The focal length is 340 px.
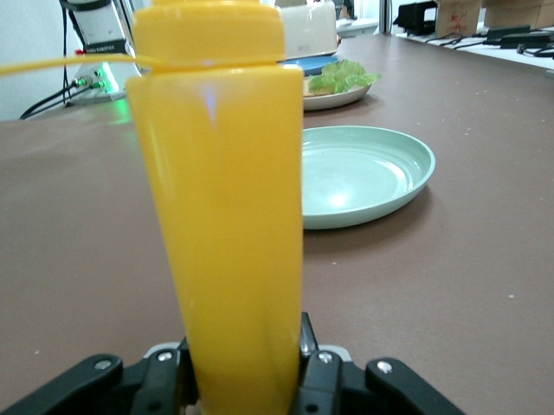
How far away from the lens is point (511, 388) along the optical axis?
144 mm

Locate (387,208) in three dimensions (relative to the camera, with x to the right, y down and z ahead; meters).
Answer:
(0.078, 0.000, 0.240)

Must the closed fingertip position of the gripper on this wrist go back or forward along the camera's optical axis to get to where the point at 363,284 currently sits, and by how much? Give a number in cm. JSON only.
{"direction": "forward", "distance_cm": 4.5}

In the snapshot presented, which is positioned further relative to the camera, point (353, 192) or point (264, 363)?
point (353, 192)

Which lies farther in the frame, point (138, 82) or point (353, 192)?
point (353, 192)

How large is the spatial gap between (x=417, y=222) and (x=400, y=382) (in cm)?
17.6

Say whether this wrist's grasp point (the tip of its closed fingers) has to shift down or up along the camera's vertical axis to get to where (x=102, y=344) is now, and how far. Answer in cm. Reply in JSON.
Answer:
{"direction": "down", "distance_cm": 2.1}

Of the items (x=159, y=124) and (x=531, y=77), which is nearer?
(x=159, y=124)

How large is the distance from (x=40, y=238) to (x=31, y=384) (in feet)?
0.593

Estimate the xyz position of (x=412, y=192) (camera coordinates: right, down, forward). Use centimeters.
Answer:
(9.8, -1.2, 24.5)

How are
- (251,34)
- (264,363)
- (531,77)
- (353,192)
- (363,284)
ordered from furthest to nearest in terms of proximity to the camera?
(531,77), (353,192), (363,284), (264,363), (251,34)

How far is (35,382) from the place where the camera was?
0.180 m

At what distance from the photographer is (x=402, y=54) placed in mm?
955

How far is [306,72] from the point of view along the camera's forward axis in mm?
815

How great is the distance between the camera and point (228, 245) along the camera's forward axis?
81 mm

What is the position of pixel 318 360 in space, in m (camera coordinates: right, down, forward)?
(0.014, 0.052, 0.113)

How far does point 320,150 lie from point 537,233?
220 mm

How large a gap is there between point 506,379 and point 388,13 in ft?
5.369

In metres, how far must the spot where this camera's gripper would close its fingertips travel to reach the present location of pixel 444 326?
0.099

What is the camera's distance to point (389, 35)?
4.783 feet

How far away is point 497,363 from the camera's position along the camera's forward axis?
0.155m

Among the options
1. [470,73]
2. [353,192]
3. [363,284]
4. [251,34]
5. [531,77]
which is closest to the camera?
[251,34]

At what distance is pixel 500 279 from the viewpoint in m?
0.197

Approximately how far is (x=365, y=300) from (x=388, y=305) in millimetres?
13

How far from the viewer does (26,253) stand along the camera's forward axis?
0.973 feet

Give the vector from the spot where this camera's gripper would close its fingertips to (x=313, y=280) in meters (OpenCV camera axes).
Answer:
(0.033, -0.013, 0.054)

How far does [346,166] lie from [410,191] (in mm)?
114
